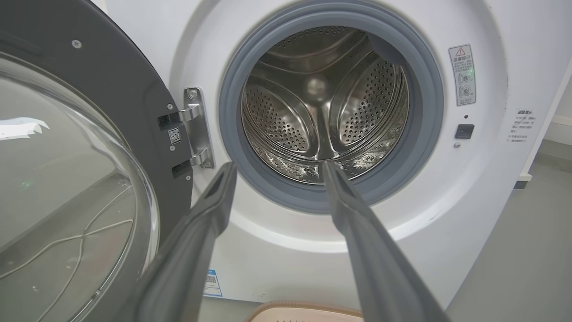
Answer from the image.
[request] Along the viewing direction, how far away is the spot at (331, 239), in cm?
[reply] 45.1 cm
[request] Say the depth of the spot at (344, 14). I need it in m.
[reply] 0.276 m
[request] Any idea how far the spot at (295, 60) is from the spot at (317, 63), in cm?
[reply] 6.9 cm
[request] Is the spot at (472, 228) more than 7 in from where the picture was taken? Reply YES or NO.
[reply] YES
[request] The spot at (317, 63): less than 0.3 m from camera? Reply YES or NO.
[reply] NO
